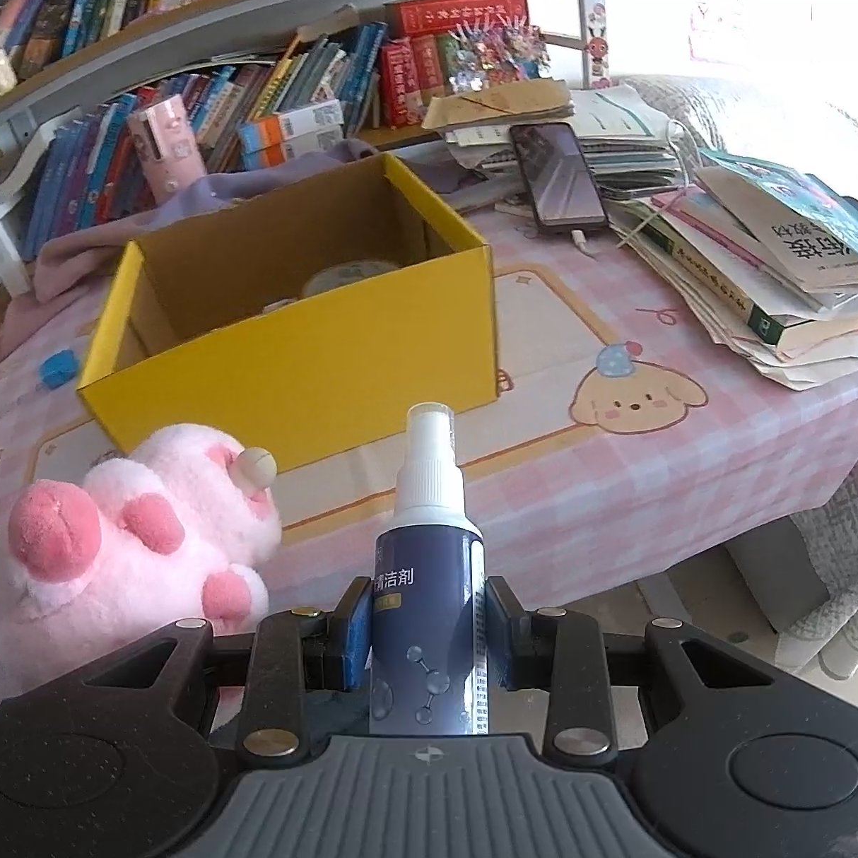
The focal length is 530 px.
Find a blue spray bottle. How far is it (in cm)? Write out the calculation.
Position in the image: (425, 566)
Opposite edges: (374, 569), (485, 569)
Span in the image = 485 − 374 = 111 px
Physical span ≈ 2.9 cm
Depth = focal length × physical span / span in the image = 530 × 2.9 / 111 = 13.8 cm
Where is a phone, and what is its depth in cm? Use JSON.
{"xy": [555, 173], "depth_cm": 49.1}
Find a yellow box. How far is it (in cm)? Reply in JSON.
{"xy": [301, 367], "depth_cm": 28.5}
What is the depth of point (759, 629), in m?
0.876
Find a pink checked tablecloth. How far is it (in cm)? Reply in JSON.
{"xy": [655, 445], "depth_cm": 32.0}
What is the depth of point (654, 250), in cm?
44.8
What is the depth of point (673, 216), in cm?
42.6
